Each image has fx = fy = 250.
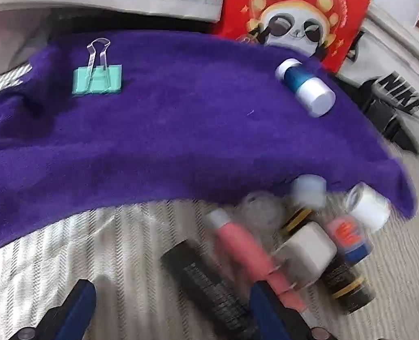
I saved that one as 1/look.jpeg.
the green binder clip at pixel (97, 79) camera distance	0.20 meters
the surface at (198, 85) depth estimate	0.24 meters
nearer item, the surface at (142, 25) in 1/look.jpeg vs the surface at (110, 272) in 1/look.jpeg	the surface at (110, 272) in 1/look.jpeg
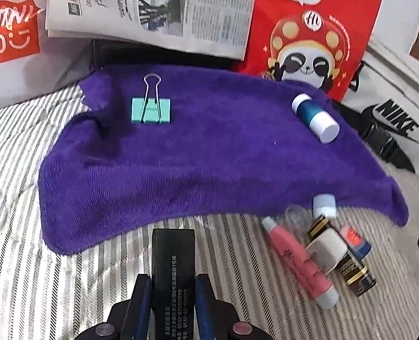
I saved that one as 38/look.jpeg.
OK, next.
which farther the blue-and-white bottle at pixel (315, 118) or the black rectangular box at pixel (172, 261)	the blue-and-white bottle
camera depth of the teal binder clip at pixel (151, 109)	0.26 meters
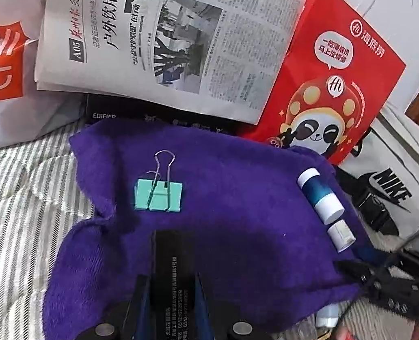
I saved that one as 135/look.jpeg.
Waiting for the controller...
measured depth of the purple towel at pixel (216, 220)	0.24 meters
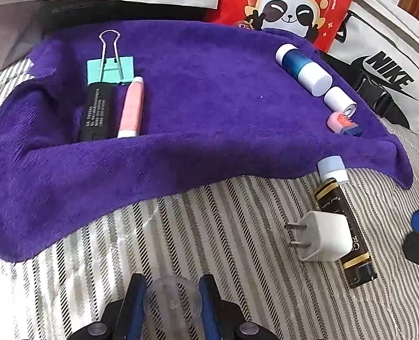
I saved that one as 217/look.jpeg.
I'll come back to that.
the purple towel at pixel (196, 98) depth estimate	0.21 meters
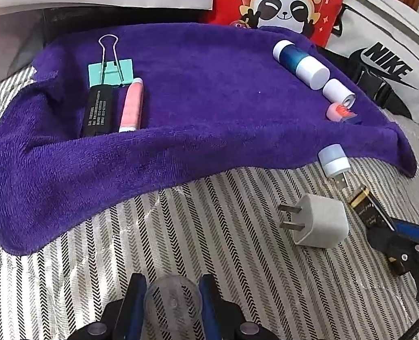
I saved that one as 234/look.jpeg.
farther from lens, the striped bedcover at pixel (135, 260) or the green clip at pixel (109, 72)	the green clip
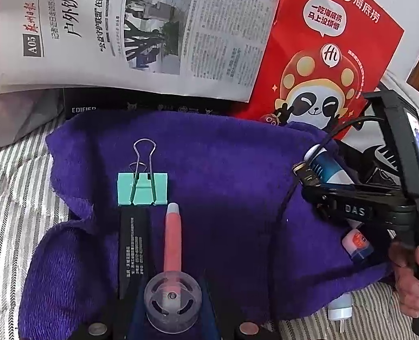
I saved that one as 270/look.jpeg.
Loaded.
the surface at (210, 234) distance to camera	0.20 meters
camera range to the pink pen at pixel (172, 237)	0.17 meters
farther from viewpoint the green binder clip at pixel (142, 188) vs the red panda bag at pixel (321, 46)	the red panda bag
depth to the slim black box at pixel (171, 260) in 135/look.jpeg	0.11 meters
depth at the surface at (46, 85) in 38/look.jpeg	0.28 meters
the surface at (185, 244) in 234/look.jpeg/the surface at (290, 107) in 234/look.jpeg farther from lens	the surface at (290, 107) in 234/look.jpeg
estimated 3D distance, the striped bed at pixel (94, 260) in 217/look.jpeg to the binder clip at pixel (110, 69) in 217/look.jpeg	0.17 meters
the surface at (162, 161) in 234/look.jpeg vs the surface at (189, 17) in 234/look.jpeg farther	the surface at (189, 17) in 234/look.jpeg
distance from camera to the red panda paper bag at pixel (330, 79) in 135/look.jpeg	0.31 meters
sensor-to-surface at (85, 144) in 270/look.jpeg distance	0.19 meters
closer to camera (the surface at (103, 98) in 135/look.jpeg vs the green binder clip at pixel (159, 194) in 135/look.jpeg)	the green binder clip at pixel (159, 194) in 135/look.jpeg
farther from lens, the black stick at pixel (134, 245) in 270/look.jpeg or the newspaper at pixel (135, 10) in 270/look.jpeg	the newspaper
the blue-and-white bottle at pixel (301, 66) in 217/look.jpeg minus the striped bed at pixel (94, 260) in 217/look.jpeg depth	0.16 meters
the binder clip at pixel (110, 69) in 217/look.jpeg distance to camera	0.20 meters
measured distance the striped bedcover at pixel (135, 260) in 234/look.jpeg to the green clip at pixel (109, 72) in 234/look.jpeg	0.17 meters
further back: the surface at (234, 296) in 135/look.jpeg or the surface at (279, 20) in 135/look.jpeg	the surface at (279, 20) in 135/look.jpeg
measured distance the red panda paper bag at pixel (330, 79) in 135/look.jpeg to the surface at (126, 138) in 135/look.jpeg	0.29 meters
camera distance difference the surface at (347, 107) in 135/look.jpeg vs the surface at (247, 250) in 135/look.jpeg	0.12 meters
